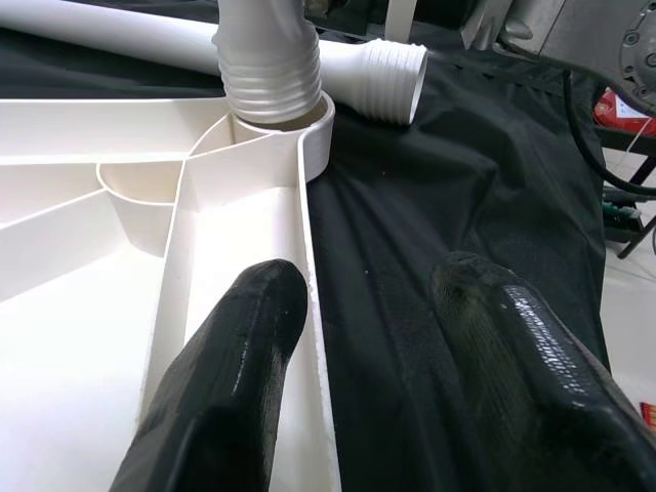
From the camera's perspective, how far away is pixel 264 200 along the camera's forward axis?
21.7 centimetres

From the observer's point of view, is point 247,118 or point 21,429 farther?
point 247,118

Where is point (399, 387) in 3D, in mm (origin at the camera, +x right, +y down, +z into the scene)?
(26, 56, 164)

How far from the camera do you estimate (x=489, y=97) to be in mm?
347

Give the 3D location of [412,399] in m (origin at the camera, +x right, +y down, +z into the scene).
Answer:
(0.031, 0.060, 0.161)

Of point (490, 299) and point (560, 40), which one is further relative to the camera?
point (560, 40)

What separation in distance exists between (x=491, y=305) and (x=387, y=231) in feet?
0.520

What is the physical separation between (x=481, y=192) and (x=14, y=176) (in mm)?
255

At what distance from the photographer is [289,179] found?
223 millimetres

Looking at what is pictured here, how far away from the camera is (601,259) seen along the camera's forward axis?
22.0 cm

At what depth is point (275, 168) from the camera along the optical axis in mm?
218

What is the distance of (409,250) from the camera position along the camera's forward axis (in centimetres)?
22.0

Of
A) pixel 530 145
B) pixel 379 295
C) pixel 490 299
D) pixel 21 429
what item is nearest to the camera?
pixel 490 299

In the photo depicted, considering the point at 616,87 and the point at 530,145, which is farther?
the point at 530,145

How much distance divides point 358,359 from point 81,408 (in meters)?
0.105

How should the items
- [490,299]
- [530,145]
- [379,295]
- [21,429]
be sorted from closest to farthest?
[490,299], [21,429], [379,295], [530,145]

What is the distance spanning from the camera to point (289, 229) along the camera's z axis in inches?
7.91

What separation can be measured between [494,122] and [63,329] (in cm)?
29.2

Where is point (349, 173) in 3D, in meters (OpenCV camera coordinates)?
(0.010, -0.046, 0.265)

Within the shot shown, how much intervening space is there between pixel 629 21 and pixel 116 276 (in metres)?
0.241

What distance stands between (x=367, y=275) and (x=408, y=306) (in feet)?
0.087

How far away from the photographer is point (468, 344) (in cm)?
7.9

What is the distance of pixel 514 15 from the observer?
168mm
